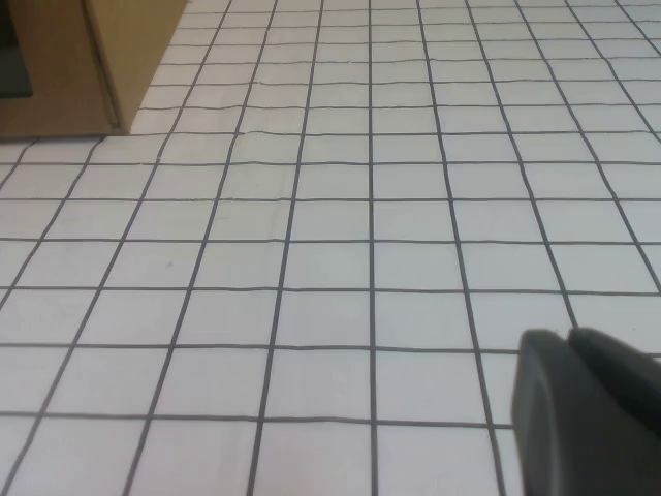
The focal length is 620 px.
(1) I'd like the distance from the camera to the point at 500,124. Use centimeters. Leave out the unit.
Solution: 44.5
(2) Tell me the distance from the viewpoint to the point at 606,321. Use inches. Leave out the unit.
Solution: 11.9
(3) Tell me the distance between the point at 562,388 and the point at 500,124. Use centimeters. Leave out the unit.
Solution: 38.4
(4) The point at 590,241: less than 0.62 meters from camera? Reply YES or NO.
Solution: YES
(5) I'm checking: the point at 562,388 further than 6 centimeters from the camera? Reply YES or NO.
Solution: YES
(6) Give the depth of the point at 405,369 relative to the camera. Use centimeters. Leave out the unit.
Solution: 28.5
